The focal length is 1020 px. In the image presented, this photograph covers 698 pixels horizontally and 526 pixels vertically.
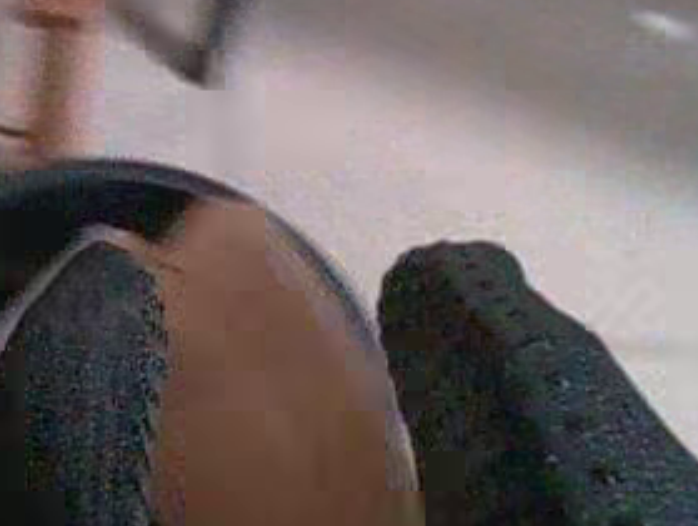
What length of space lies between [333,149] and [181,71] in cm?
11.9

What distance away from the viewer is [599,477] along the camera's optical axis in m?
0.069

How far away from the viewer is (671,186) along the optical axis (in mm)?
840

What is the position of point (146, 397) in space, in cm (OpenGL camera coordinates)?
(-1.4, -0.9, -7.2)

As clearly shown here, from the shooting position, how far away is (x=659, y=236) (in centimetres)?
82.3

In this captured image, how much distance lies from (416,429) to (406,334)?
0.040 ft

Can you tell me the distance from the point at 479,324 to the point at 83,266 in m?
0.035

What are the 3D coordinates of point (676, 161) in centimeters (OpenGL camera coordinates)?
(25.2, 8.1, -84.3)

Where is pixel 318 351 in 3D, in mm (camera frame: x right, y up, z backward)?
(-13, -36, -420)

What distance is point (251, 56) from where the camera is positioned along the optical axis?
2.347ft

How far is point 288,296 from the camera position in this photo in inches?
16.69

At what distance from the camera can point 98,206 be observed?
478mm

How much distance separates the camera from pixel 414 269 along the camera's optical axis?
10.8 centimetres

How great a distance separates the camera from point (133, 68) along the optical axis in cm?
67.8

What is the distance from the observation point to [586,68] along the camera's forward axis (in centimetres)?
83.9
